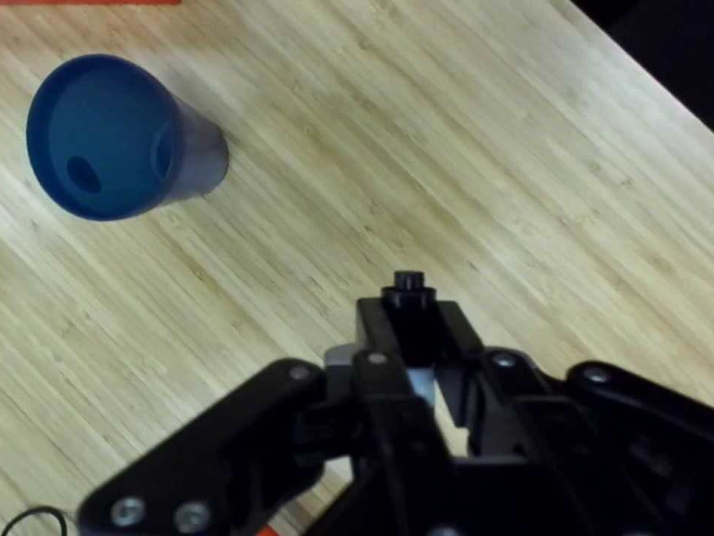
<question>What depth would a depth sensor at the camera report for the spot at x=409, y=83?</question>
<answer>371 millimeters.</answer>
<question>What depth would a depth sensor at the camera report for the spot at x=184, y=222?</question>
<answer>396 millimeters.</answer>
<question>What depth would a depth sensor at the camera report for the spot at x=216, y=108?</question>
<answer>385 millimeters.</answer>
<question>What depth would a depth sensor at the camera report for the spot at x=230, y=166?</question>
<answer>388 millimeters.</answer>
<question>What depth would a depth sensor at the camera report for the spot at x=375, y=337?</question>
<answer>142 millimeters.</answer>
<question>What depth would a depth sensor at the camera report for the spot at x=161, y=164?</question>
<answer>368 millimeters.</answer>
